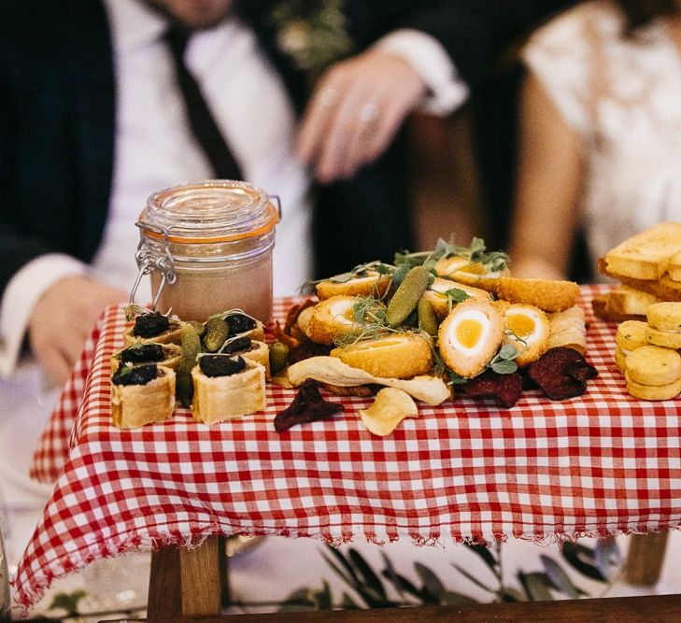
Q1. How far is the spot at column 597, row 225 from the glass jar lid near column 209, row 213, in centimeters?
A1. 76.8 centimeters.

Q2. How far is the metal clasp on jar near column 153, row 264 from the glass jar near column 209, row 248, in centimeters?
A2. 4.2 centimeters.

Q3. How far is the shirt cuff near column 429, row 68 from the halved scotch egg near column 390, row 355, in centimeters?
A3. 74.5 centimeters.

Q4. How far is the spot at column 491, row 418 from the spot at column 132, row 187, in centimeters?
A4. 84.2 centimeters.

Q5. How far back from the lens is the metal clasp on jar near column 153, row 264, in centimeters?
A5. 91.2 centimeters.

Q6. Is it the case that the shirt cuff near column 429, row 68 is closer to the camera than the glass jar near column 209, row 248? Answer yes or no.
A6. No.

